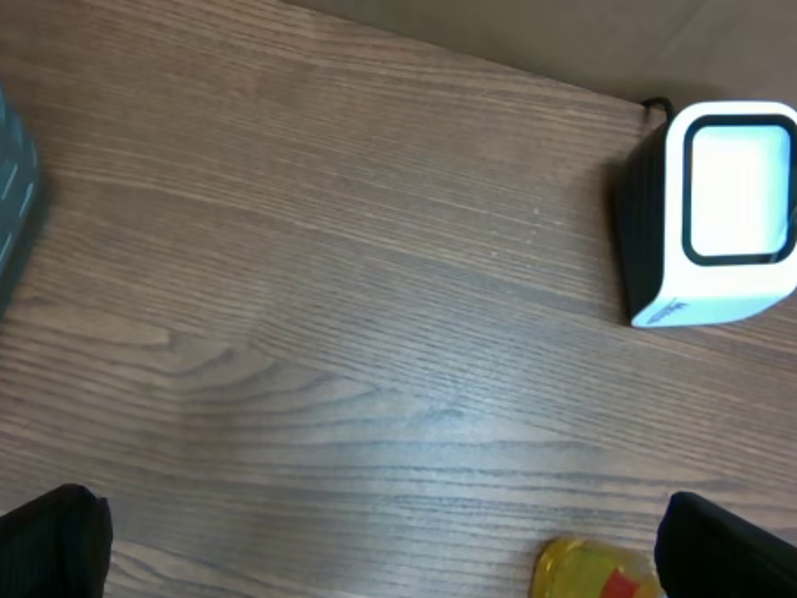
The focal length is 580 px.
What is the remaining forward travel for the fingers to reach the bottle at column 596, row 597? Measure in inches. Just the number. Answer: 4.6
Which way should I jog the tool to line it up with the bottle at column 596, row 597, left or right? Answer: right
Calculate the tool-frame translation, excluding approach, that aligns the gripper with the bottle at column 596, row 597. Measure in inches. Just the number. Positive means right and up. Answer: [4.3, -6.6]
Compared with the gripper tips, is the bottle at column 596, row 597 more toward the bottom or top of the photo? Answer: bottom
